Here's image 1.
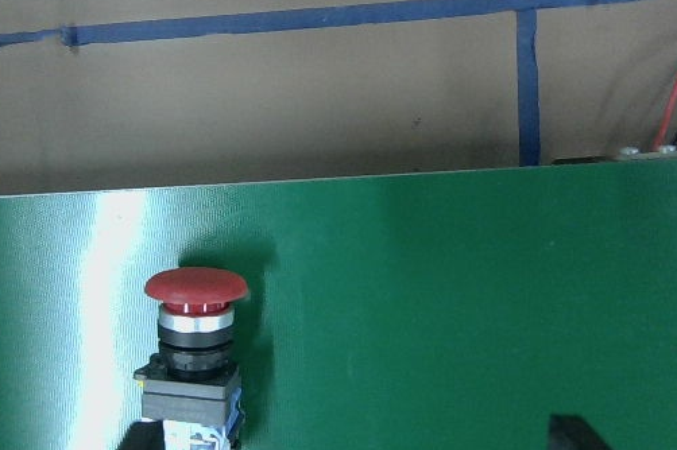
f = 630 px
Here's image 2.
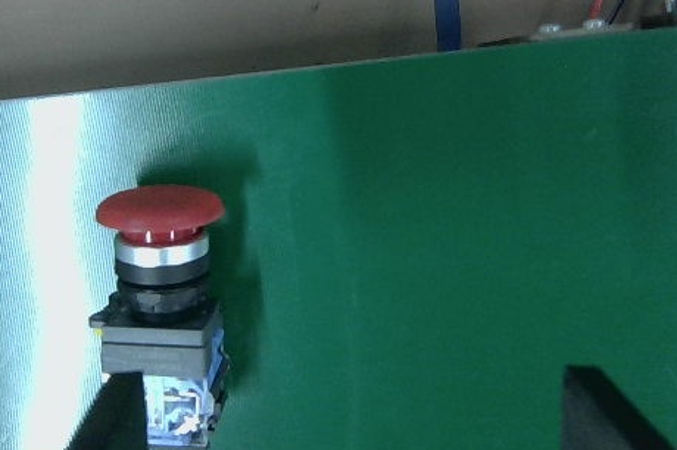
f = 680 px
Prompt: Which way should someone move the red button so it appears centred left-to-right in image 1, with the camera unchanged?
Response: right

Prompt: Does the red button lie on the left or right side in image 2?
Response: left

